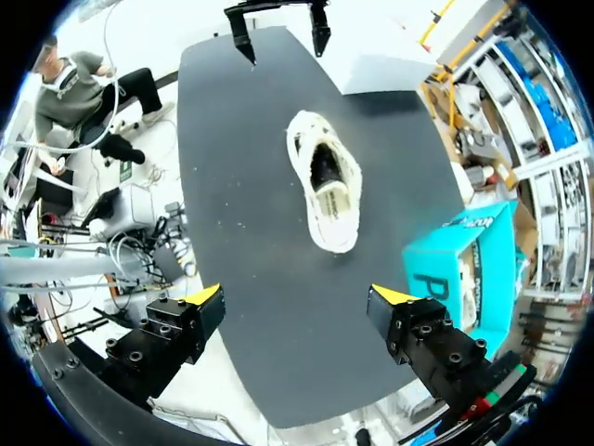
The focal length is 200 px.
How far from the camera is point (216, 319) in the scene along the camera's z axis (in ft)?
0.333

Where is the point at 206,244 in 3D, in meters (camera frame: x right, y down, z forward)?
(-0.169, 0.044, 0.333)

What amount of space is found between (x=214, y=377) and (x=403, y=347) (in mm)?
1442

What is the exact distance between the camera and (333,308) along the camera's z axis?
0.345m

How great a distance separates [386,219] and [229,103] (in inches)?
16.82

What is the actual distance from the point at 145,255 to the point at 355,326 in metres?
1.070

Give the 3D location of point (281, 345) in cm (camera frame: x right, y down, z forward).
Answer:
(-3.2, 24.1, 32.7)

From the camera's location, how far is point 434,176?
406 millimetres

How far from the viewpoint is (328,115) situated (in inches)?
15.26

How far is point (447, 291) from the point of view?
248mm

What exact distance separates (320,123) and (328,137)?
0.045 metres

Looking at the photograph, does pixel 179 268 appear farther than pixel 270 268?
Yes

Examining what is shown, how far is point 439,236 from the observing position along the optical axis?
33.1 centimetres

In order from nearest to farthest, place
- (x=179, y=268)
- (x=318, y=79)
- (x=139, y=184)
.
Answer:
(x=318, y=79)
(x=179, y=268)
(x=139, y=184)

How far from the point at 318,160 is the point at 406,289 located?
32.7cm

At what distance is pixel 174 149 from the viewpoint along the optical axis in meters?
1.046

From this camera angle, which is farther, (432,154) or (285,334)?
(432,154)

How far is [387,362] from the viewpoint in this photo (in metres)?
0.343

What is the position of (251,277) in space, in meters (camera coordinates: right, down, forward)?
(-0.083, 0.101, 0.336)

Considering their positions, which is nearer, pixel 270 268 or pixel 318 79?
pixel 270 268

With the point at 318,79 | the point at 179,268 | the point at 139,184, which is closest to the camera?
the point at 318,79

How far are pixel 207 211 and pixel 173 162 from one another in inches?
39.59

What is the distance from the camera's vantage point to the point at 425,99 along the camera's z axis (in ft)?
4.525
